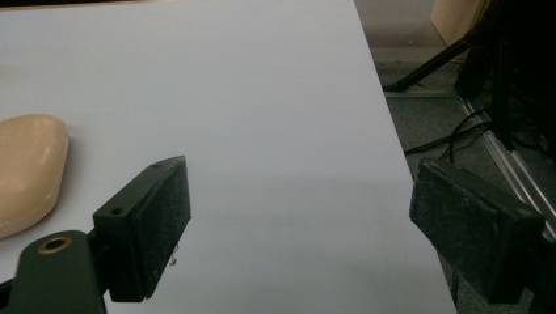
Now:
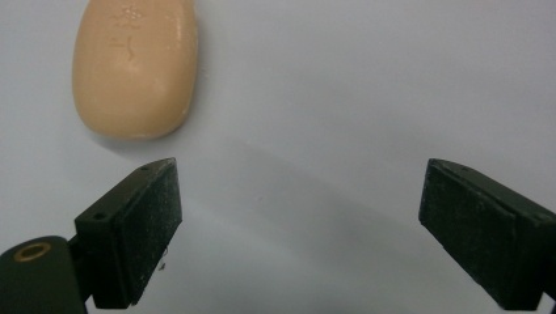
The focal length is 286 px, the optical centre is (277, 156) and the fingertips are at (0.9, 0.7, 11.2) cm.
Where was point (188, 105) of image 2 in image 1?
[53, 192]
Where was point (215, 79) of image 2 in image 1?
[88, 173]
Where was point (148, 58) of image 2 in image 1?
[9, 165]
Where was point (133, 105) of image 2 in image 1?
out of view
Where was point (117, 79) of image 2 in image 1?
out of view
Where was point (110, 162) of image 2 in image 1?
out of view
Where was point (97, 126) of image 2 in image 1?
out of view
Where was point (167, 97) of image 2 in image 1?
[26, 192]
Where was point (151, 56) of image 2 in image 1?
[13, 161]
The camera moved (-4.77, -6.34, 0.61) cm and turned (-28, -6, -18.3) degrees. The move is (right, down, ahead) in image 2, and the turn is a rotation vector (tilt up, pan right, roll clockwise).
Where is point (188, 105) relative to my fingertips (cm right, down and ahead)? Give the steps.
Match in image 1: (53, 192)
Lens distortion: small
Corrected for the turn = (53, 192) rotated by (28, 6, 18.3) degrees = (97, -22)
Disparity in y = -22 − 105 = -127 px
Pixels from centre = -22 − 156 = -178 px
Depth = (focal length × move down − pixels from centre × move ahead) ÷ disparity = (286 × (-6.34) − (-178) × 0.61) ÷ (-127) = (-1813.24 − (-108.58)) ÷ (-127) = -1704.66 ÷ (-127) = 13.4 cm
Right of the camera = (x − centre x) × depth ÷ focal length = (188 − 277) × 13.4 ÷ 286 = -4.2 cm
Down from the camera = (y − centre y) × depth ÷ focal length = (105 − 156) × 13.4 ÷ 286 = -2.4 cm
From the fingertips = (right, down, depth) − fingertips = (-4.2, -2.4, 13.4) − (0.9, 0.7, 11.2) = (-5.1, -3.1, 2.2) cm
If I closed now, would that point be between the fingertips? no
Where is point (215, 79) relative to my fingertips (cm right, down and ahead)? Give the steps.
Match in image 1: (88, 173)
Lens distortion: small
Corrected for the turn = (88, 173) rotated by (28, 6, 18.3) degrees = (132, -33)
Disparity in y = -33 − 79 = -112 px
Pixels from centre = -33 − 156 = -189 px
Depth = (focal length × move down − pixels from centre × move ahead) ÷ disparity = (286 × (-6.34) − (-189) × 0.61) ÷ (-112) = (-1813.24 − (-115.29)) ÷ (-112) = -1697.95 ÷ (-112) = 15.2 cm
Right of the camera = (x − centre x) × depth ÷ focal length = (215 − 277) × 15.2 ÷ 286 = -3.3 cm
Down from the camera = (y − centre y) × depth ÷ focal length = (79 − 156) × 15.2 ÷ 286 = -4.1 cm
From the fingertips = (right, down, depth) − fingertips = (-3.3, -4.1, 15.2) − (0.9, 0.7, 11.2) = (-4.2, -4.8, 4.0) cm
If I closed now, would that point be between the fingertips? no
